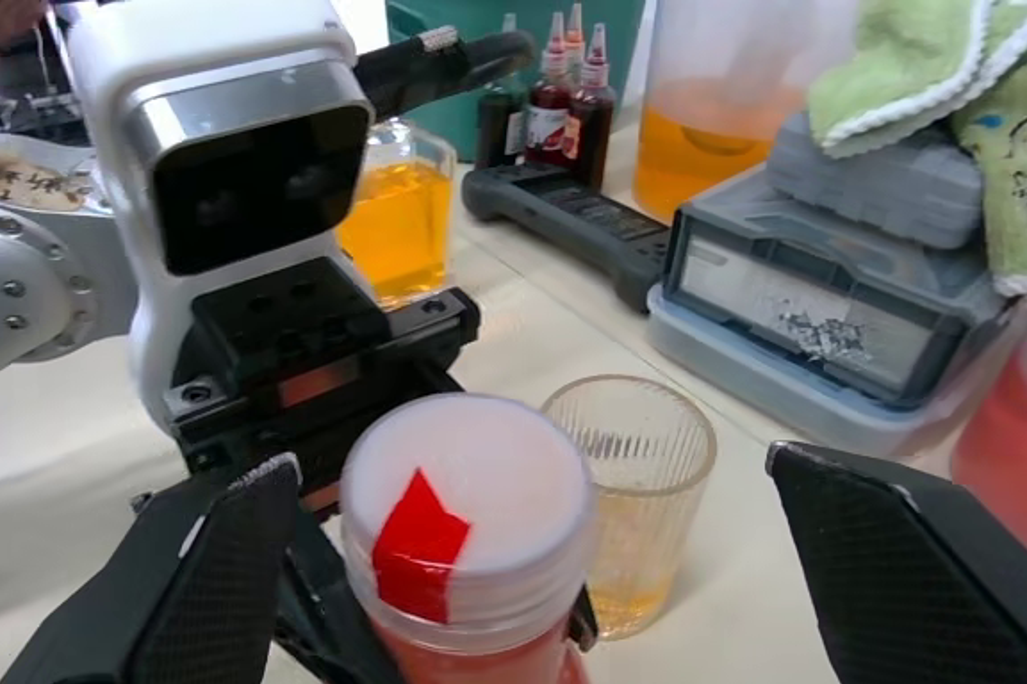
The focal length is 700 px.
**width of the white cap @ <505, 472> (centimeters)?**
Looks like 3.2 cm.

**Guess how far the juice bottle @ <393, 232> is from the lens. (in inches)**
Its depth is about 16.7 in.

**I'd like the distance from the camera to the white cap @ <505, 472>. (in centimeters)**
Roughly 9.2 cm from the viewpoint.

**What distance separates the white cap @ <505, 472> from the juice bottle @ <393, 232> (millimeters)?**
Roughly 356 mm.

